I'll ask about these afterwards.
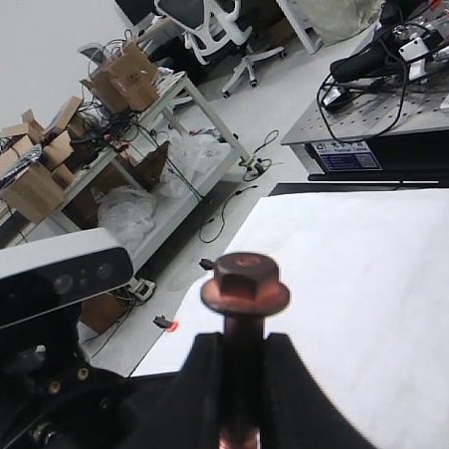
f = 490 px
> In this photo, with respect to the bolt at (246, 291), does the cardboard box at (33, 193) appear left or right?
Left.
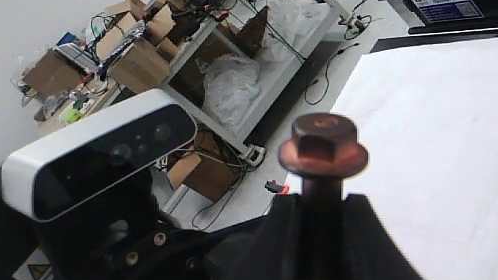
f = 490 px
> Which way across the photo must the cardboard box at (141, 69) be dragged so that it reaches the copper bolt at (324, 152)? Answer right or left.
Right.
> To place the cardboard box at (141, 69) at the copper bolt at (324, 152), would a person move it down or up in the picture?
Down.
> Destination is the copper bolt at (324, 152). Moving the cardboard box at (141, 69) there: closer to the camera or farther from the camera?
Closer.
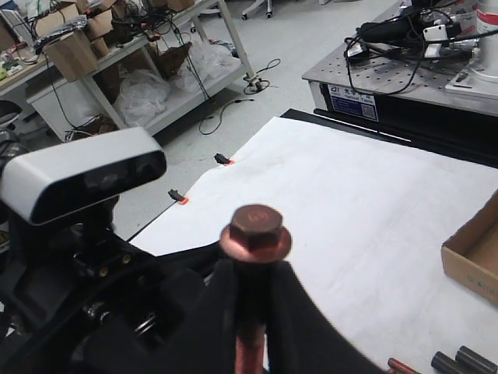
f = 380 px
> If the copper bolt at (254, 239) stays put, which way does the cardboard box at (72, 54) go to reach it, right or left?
Right.
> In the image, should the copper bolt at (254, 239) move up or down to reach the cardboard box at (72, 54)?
Up.
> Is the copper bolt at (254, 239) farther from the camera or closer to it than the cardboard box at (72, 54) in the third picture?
Closer.
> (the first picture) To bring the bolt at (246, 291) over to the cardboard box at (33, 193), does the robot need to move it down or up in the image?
Up.
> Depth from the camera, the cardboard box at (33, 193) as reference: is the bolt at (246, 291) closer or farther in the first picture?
Closer.
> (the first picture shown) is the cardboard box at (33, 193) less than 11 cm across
No.
